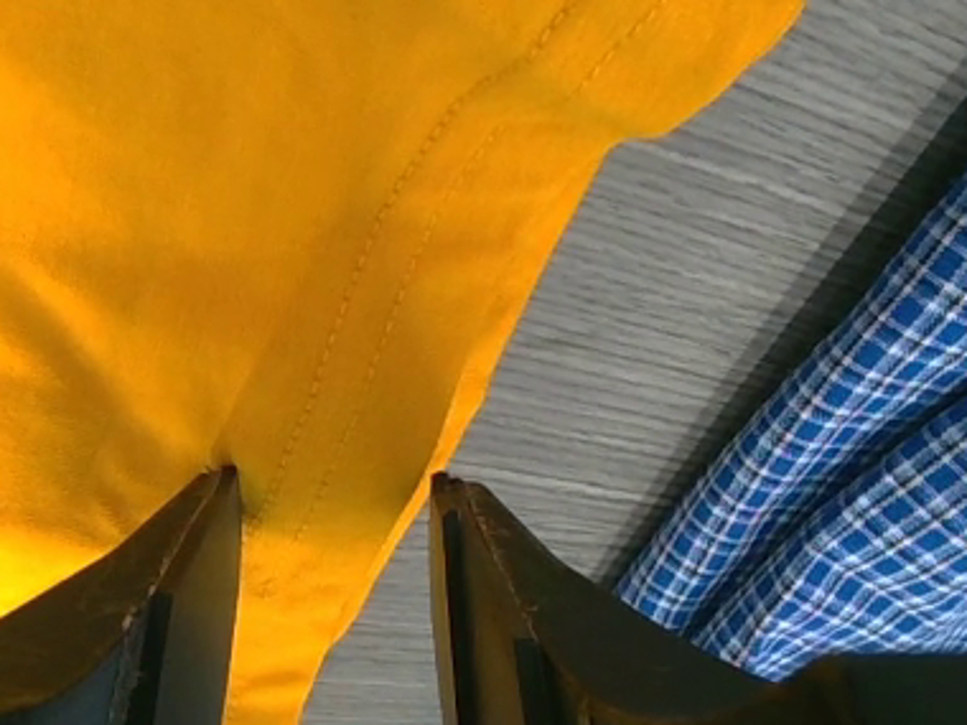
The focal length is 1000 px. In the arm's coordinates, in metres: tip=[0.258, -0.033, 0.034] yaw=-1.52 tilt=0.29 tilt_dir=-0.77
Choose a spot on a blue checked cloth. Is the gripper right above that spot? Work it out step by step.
Blue checked cloth: pixel (950, 489)
Going straight down, the gripper lands at: (332, 472)
Error right in the picture ≈ 0.100 m
Error up in the picture ≈ -0.008 m
Picture right, in the arm's axes = (cos(yaw), sin(yaw)) = (cos(-1.52), sin(-1.52)) = (0.051, -0.999)
Picture up, in the arm's axes = (-sin(yaw), cos(yaw)) = (0.999, 0.051)
Move = error right × picture right + error up × picture up = 0.100 × (0.051, -0.999) + (-0.008) × (0.999, 0.051) = (-0.003, -0.100) m
Target = tip + move = (0.258, -0.033) + (-0.003, -0.100) = (0.255, -0.133) m
Distance to move = √((-0.003)² + (-0.100)²) = 0.100 m
Lined up (within 0.02 m)? 0.100 ≥ 0.02, so no
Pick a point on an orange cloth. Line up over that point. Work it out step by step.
Orange cloth: pixel (39, 141)
Going straight down, the gripper lands at: (332, 472)
Error right in the picture ≈ -0.034 m
Error up in the picture ≈ 0.053 m
Picture right, in the arm's axes = (cos(yaw), sin(yaw)) = (cos(-1.52), sin(-1.52)) = (0.051, -0.999)
Picture up, in the arm's axes = (-sin(yaw), cos(yaw)) = (0.999, 0.051)
Move = error right × picture right + error up × picture up = -0.034 × (0.051, -0.999) + 0.053 × (0.999, 0.051) = (0.051, 0.037) m
Target = tip + move = (0.258, -0.033) + (0.051, 0.037) = (0.309, 0.004) m
Distance to move = √(0.051² + 0.037²) = 0.063 m
Lined up already (within 0.02 m)? 0.063 ≥ 0.02, so no
